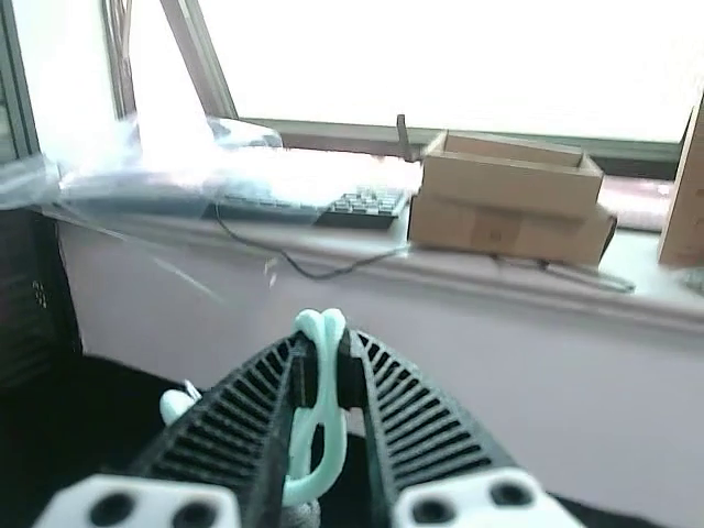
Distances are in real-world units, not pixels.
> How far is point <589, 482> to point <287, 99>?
740 millimetres.
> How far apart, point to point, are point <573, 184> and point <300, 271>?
297 millimetres.
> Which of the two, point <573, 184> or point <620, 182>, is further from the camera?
Point <620, 182>.
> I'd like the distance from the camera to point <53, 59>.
665 millimetres.
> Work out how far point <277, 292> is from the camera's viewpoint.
599 millimetres.
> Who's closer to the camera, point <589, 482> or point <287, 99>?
Point <589, 482>.
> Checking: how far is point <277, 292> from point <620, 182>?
521 millimetres.
